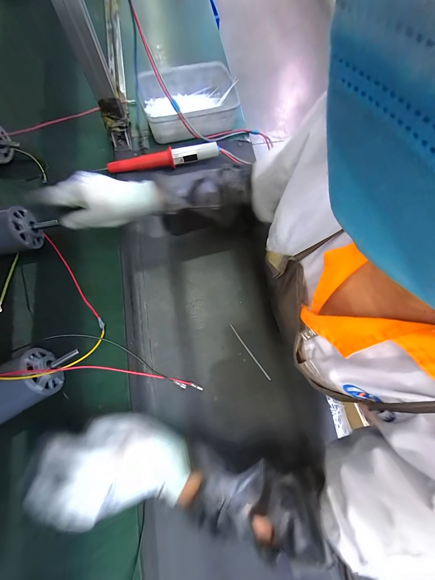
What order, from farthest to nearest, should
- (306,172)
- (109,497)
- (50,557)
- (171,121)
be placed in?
(171,121)
(50,557)
(109,497)
(306,172)

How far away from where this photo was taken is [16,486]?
1.243 ft

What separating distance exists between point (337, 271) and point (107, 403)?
1.337 ft

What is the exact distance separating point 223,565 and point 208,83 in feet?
3.24

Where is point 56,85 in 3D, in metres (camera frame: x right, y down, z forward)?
(-0.457, -0.581, 0.597)

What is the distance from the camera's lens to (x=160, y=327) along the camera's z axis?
39.6 centimetres

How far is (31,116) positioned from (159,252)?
1.29 metres

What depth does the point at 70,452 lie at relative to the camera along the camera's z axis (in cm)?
23.3

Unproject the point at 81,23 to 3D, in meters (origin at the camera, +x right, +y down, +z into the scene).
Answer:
(-0.277, -0.541, 0.427)

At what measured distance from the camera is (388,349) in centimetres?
17.7

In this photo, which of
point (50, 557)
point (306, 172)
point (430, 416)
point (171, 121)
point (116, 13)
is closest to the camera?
point (430, 416)

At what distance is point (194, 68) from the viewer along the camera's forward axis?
20.40 inches

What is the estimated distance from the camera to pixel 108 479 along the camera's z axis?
0.776 feet

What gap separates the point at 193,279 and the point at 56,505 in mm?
342

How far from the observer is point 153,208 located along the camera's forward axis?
31.7 cm

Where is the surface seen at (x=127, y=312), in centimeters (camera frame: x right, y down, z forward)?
(-17.3, 4.3, 40.4)

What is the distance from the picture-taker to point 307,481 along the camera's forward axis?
10.57 inches

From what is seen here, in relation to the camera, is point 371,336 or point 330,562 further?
point 330,562

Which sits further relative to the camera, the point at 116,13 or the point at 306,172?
the point at 116,13

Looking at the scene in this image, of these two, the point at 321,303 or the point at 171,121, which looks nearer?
the point at 321,303

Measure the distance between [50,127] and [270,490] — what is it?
31.49 inches

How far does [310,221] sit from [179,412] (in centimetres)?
34.5

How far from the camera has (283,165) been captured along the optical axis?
0.26 metres
